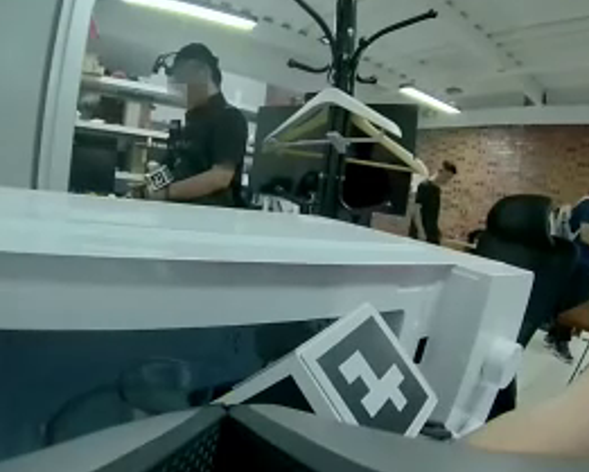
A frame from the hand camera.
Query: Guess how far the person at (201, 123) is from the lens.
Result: ~137.3 cm
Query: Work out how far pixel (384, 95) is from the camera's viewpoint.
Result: ~454.9 cm
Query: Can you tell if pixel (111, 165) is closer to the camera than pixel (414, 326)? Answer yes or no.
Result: No
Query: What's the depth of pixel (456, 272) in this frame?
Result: ~24.4 cm
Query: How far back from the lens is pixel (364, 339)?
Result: ~16.2 cm
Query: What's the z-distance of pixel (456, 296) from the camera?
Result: ~24.3 cm
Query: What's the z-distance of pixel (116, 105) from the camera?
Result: ~287.6 cm
